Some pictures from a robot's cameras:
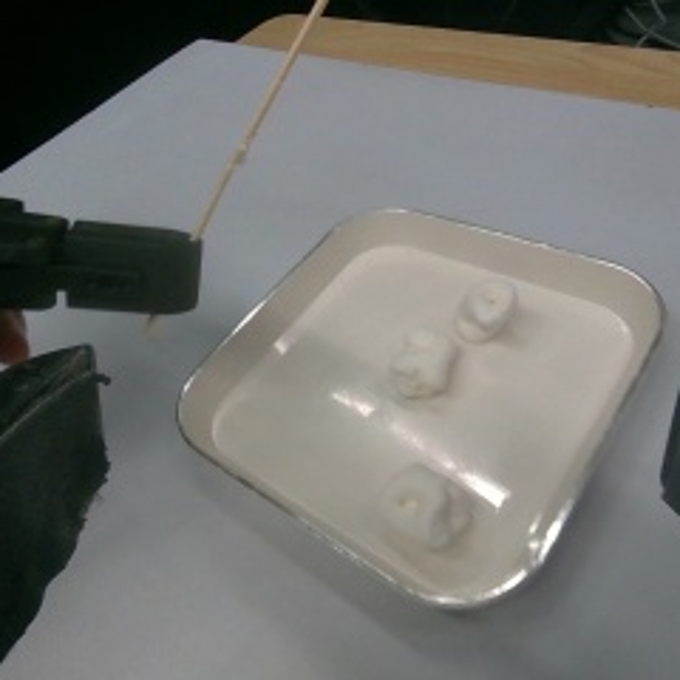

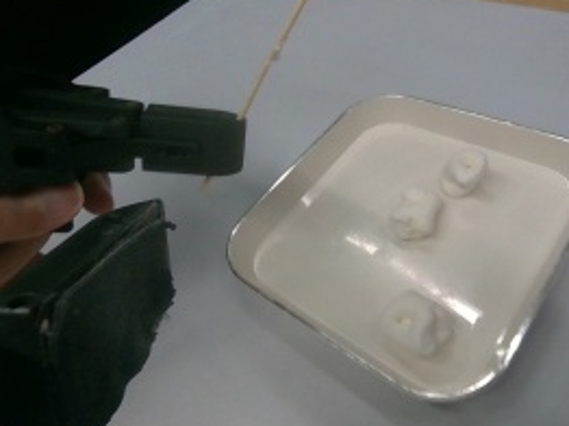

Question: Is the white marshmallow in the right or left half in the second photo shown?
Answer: right

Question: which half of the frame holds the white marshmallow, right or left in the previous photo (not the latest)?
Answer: right

